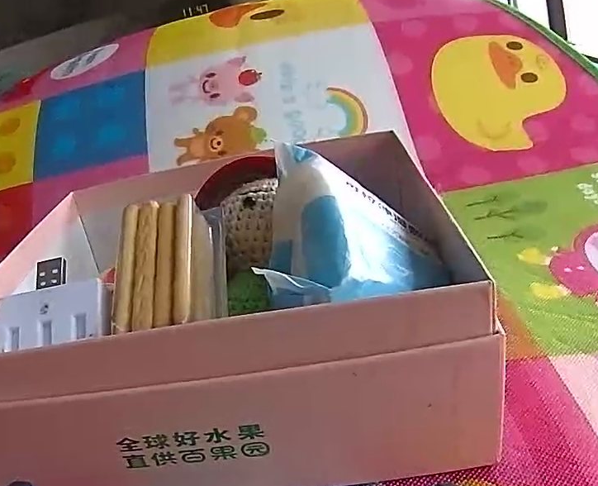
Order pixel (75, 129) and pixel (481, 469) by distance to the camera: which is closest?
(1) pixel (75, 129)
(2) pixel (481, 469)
2
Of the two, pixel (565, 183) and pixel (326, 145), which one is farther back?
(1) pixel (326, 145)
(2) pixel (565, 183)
2
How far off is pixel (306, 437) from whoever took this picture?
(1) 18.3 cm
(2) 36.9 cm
1
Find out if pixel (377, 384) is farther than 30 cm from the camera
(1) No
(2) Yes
1
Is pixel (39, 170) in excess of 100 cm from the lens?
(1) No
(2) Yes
1
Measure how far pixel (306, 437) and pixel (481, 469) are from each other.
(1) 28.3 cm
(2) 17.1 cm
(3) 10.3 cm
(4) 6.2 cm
4
